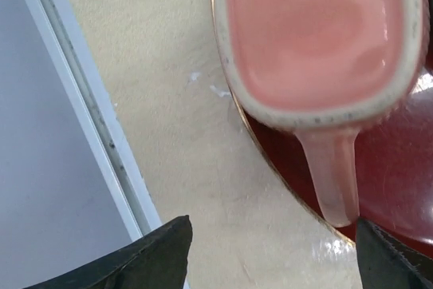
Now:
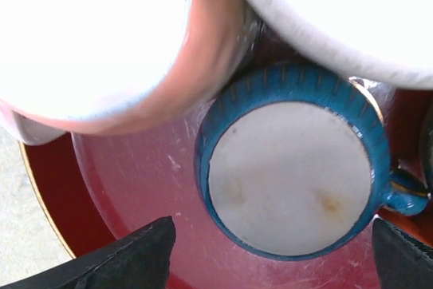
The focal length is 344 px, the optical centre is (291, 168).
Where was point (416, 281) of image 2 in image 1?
on the gripper
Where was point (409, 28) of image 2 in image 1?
out of view
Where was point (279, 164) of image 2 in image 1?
out of view
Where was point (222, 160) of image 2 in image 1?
out of view
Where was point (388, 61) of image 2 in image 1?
out of view
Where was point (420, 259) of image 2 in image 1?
on the gripper
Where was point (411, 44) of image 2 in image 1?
out of view
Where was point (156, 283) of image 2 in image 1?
on the gripper
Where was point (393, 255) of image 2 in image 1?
on the gripper
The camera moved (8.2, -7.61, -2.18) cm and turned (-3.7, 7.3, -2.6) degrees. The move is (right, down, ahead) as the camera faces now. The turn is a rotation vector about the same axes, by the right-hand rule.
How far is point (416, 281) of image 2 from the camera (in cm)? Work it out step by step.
In image 1: it moves with the camera, so can't triangulate
Depth by eye ≈ 9.7 cm
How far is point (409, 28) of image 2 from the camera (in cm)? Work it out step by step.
In image 1: out of view, so can't triangulate
Depth by eye ≈ 6.9 cm
